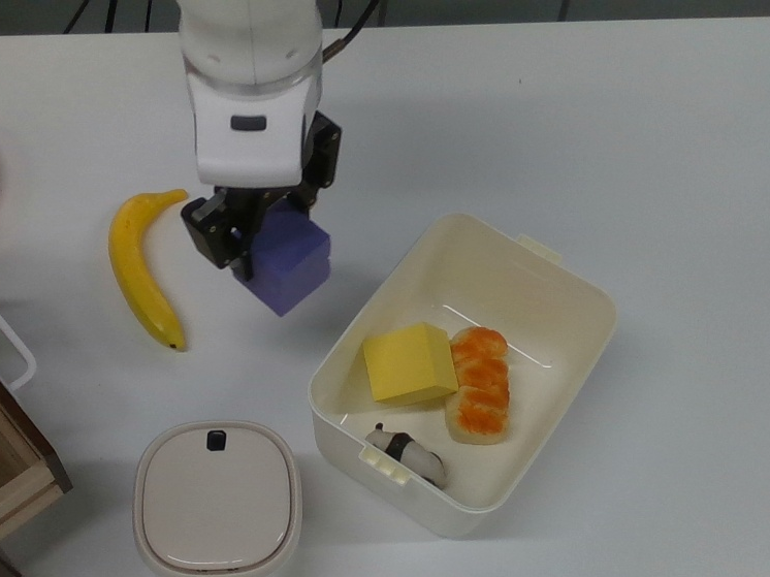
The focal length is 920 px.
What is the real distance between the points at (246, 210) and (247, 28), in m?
0.175
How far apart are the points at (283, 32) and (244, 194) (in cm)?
15.1
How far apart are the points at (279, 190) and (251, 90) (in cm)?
14.3
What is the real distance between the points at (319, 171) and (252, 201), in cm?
8.3
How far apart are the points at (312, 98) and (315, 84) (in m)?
0.009
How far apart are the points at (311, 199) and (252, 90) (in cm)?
18.5
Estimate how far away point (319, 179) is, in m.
0.725
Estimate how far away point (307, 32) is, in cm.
53.8
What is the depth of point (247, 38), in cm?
52.1
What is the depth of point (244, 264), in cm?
72.1
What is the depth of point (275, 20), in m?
0.511
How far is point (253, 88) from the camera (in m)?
0.548
